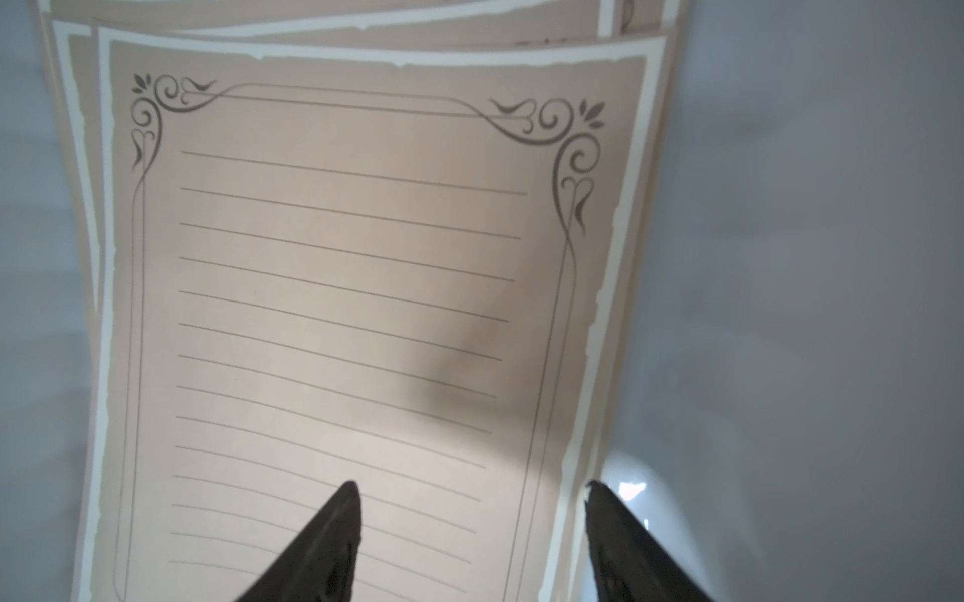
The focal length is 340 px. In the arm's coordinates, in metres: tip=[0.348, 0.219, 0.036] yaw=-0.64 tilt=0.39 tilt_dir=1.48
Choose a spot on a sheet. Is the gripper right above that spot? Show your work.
Sheet: pixel (373, 218)
Spot straight below the gripper: (486, 455)
Offset right in the image ≈ -0.037 m
Offset up in the image ≈ 0.073 m
Image right, in the arm's axes = (cos(yaw), sin(yaw)) = (cos(-0.64), sin(-0.64)) = (0.802, -0.597)
Image up, in the arm's axes = (-sin(yaw), cos(yaw)) = (0.597, 0.802)
Move = offset right × image right + offset up × image up = -0.037 × (0.802, -0.597) + 0.073 × (0.597, 0.802) = (0.014, 0.081) m
Target = tip + move = (0.348, 0.219) + (0.014, 0.081) = (0.362, 0.300) m
Distance to move = √(0.014² + 0.081²) = 0.082 m
Lined up (within 0.02 m)? 0.082 ≥ 0.02, so no
